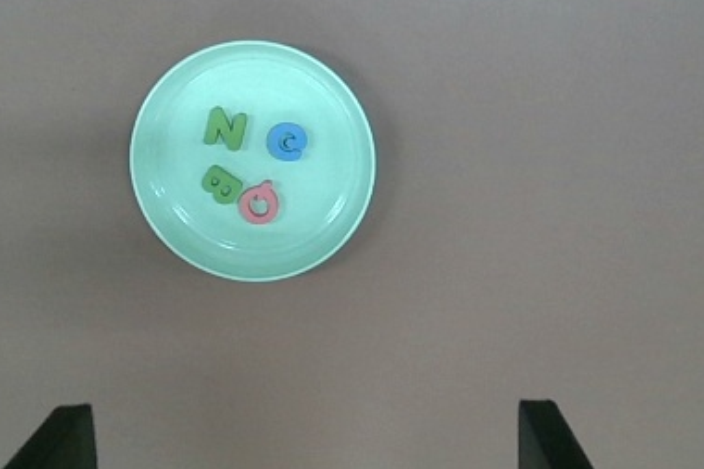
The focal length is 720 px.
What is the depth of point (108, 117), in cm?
59.9
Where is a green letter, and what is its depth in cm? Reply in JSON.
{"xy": [221, 126], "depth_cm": 59.3}
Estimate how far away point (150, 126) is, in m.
0.580
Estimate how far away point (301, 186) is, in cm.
60.3
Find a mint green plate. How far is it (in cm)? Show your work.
Location: (252, 145)
Edges: (130, 161), (375, 161)
Size in pixels = 375 − 130 = 245 px
Real size ≈ 19.7 cm
Distance from the camera = focal length × real size ÷ size in pixels = 720 × 19.7 ÷ 245 = 57.9 cm
